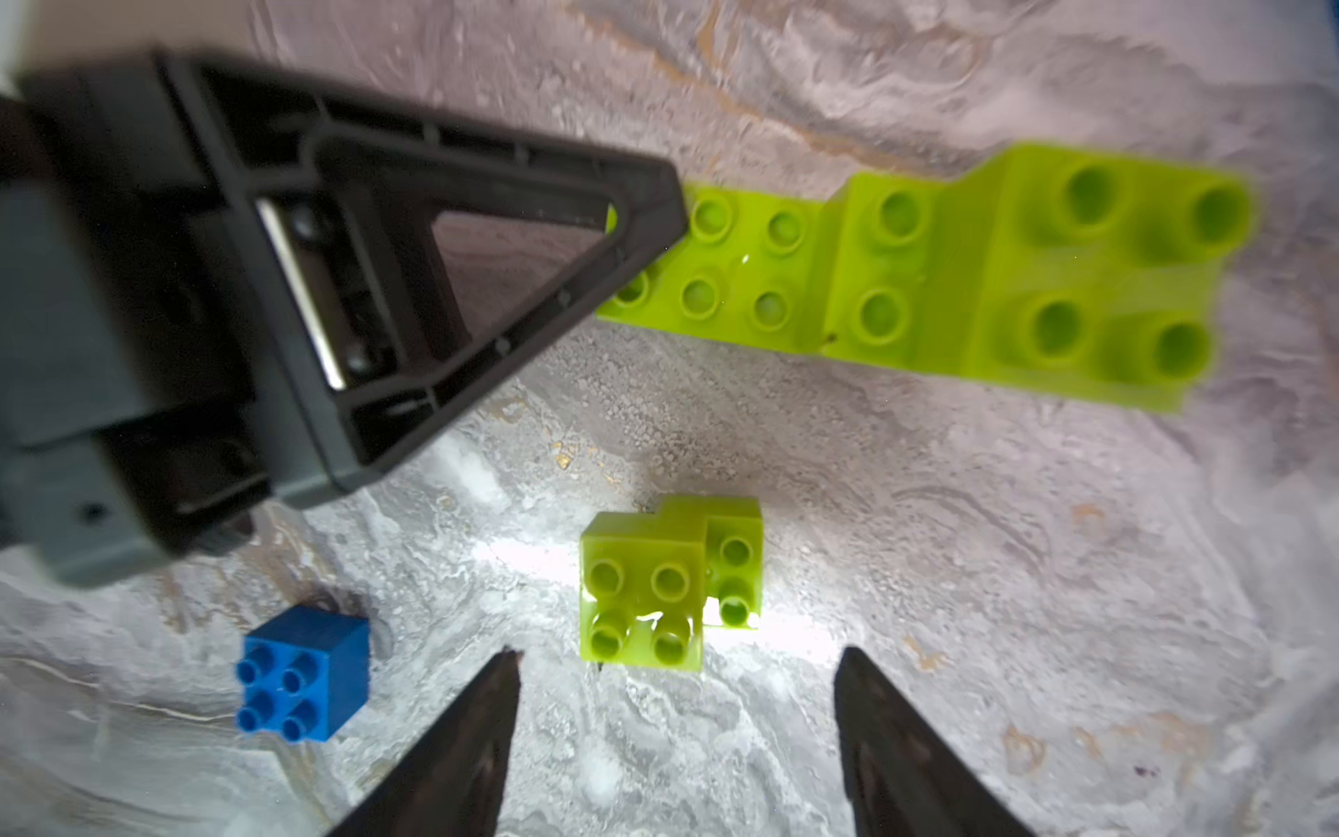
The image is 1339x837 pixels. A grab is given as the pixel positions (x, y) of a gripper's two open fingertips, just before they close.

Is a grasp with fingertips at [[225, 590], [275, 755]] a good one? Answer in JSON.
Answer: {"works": false, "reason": "misses"}

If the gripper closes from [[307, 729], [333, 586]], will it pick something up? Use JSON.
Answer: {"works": true}

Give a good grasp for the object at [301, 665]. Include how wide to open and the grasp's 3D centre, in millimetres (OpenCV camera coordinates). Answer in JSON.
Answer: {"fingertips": [[299, 575], [349, 744]], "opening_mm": 62, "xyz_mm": [-126, 85, 171]}

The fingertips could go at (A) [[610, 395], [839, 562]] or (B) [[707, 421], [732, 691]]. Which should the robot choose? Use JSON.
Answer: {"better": "B", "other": "slips"}

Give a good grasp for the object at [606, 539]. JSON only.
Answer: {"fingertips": [[560, 492], [792, 639]]}

